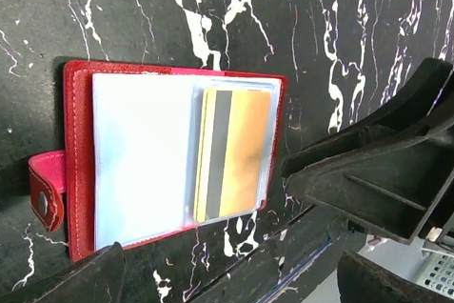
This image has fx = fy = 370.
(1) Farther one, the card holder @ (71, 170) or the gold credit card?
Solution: The gold credit card
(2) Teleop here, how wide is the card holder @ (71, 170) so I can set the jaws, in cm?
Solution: 10.1 cm
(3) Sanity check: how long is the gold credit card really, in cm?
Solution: 8.5 cm
